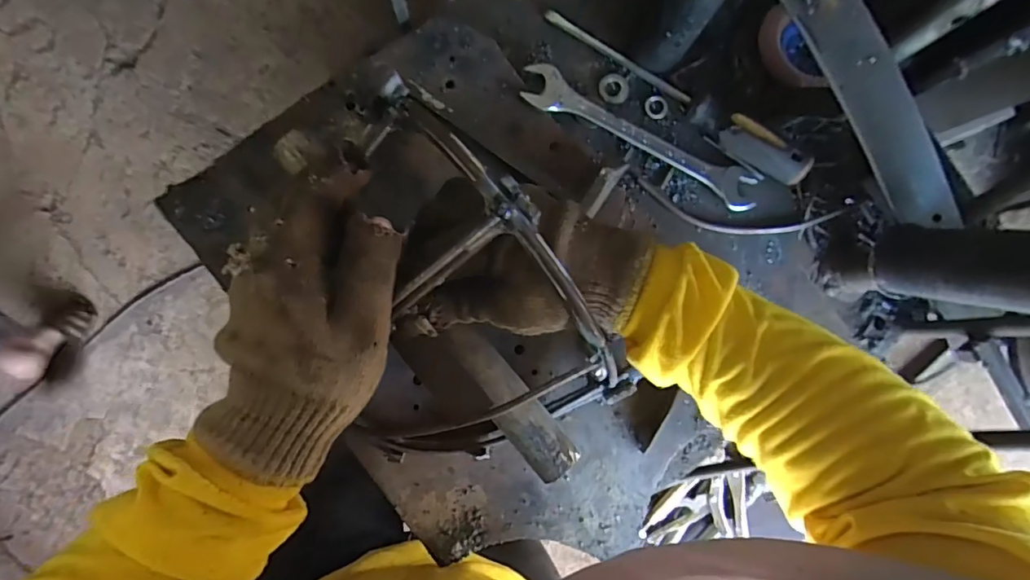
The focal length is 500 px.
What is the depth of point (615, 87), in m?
0.421
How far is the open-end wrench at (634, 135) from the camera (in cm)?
41.1
